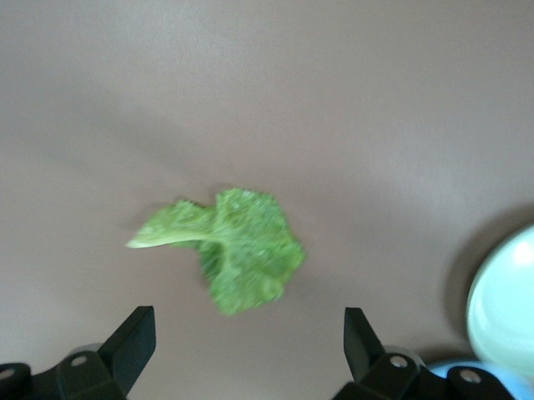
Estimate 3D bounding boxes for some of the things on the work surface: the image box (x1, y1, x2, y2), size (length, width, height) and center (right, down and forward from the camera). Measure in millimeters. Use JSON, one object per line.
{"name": "green lettuce leaf", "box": [127, 188, 305, 315], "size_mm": [150, 120, 26], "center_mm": [-39, 42, 332]}

